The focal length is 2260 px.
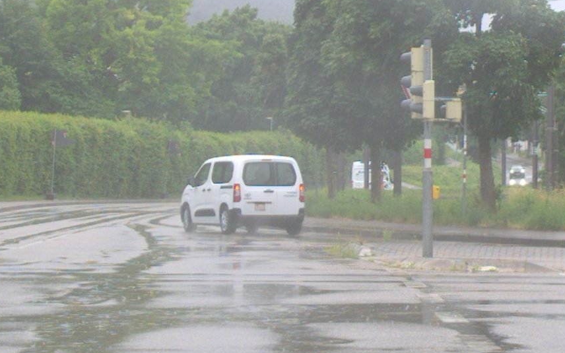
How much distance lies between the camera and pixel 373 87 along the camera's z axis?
5447 centimetres

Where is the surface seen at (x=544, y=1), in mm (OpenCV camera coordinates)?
(6421, -4251, 55353)

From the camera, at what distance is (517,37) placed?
5225 cm

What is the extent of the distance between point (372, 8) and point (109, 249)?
16.3 m

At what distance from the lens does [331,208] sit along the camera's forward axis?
62.3 meters

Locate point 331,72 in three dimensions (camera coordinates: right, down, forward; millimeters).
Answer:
(1394, -2935, 64163)

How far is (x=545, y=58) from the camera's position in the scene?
52752 mm

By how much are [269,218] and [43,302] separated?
26.9 m

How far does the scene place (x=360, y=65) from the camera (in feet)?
175

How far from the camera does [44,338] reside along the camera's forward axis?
1896 cm

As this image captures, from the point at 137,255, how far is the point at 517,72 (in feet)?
60.4

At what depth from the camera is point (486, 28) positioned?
5272 cm

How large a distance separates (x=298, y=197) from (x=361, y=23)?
5.44 m

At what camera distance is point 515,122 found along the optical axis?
53.7m

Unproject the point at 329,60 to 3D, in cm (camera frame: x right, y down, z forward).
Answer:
(133, -325, 6380)

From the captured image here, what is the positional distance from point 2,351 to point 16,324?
9.41ft

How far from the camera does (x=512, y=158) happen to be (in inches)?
2179
